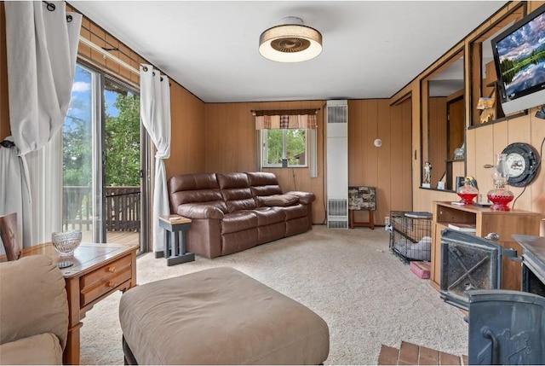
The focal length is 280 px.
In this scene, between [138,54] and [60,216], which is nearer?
[60,216]

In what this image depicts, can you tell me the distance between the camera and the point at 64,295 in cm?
114

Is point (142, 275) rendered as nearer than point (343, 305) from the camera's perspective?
No

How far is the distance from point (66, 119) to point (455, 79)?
511cm

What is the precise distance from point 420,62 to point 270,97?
263cm

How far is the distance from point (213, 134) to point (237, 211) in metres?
2.14

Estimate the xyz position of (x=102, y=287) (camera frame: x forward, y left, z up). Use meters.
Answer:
(1.47, 0.90, -0.55)

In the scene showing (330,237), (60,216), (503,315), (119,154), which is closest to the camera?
(503,315)

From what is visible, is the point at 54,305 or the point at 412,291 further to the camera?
the point at 412,291

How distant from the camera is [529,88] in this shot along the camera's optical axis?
1.88m

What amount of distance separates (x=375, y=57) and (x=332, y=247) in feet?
8.20

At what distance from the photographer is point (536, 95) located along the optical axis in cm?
182

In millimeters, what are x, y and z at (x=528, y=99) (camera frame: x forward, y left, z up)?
(1900, -1765, 576)

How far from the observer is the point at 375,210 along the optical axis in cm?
533

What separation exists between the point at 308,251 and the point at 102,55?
3.17 metres

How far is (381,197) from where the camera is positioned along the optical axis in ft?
17.5

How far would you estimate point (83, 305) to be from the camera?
1.33 meters

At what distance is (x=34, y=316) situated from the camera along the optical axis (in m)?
1.02

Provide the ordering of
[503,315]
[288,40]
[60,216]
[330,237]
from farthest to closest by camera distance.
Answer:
[330,237]
[288,40]
[60,216]
[503,315]

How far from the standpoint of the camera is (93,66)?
2600 mm

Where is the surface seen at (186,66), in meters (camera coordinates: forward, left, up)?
(3.63, 1.13, 1.53)

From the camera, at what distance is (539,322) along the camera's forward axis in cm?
104

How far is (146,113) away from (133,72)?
472mm
